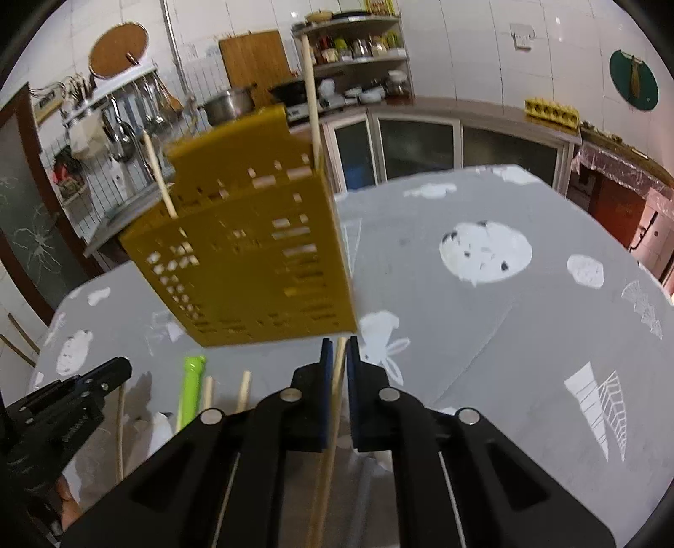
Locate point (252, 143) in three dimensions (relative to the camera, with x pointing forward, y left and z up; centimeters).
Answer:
(17.2, 6.6, 10.2)

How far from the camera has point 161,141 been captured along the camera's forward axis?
1.016 metres

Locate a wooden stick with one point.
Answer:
[330, 443]

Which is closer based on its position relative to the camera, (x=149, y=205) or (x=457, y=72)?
(x=149, y=205)

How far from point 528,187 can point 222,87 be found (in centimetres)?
160.5

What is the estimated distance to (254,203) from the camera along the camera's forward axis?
0.426 feet

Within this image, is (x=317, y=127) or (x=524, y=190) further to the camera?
(x=524, y=190)

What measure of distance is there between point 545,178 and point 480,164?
0.325 m

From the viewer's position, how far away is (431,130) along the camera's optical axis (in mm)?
1053

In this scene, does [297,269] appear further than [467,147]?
No

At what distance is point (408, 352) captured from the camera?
0.585 feet

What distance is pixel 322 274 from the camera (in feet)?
0.544

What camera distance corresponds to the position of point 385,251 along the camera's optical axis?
10.33 inches

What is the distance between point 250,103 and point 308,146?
116.7 cm

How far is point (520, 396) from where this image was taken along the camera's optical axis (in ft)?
0.429

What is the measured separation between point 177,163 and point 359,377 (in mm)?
211

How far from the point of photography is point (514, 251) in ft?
0.744

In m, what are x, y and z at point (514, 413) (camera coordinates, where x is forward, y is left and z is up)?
(0.124, -0.116, -0.090)
